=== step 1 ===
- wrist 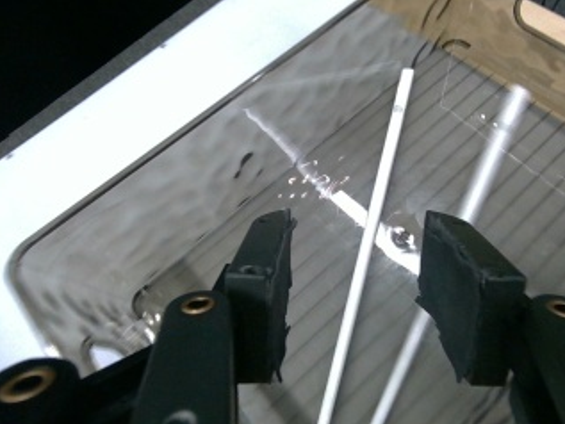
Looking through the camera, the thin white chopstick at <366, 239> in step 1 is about 198mm away.
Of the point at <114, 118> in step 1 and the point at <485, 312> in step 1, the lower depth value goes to the point at <485, 312> in step 1.
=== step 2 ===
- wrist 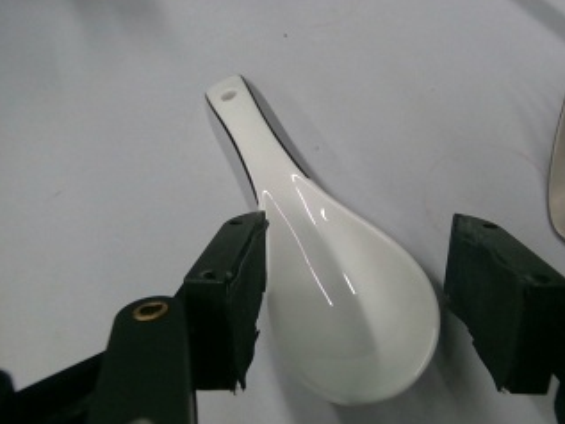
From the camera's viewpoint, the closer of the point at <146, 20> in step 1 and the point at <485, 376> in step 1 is the point at <485, 376> in step 1.
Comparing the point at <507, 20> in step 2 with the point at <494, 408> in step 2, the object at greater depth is the point at <507, 20> in step 2.
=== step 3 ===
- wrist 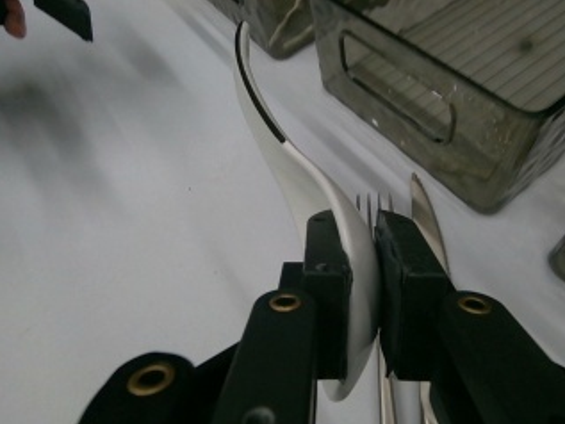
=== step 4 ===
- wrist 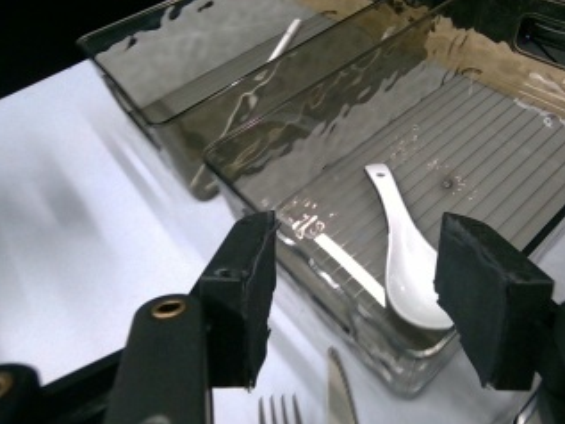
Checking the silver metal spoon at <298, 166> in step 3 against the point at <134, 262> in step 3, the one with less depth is the silver metal spoon at <298, 166> in step 3.
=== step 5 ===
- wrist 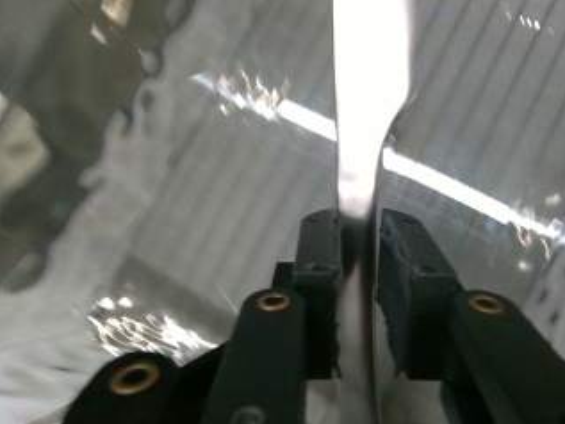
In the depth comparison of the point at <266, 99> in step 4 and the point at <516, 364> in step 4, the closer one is the point at <516, 364> in step 4.
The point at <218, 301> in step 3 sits 209mm from the camera.
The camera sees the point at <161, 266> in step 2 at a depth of 138mm.
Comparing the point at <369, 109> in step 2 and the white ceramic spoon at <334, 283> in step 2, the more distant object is the point at <369, 109> in step 2.
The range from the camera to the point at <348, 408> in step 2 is 92mm.
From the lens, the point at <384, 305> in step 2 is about 87mm away.
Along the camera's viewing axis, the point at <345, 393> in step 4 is 194mm out.
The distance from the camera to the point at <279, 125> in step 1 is 192mm.
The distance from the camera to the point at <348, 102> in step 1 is 218mm.
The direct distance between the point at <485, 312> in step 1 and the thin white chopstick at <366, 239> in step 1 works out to 132mm.
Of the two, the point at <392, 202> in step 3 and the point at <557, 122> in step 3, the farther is the point at <392, 202> in step 3.
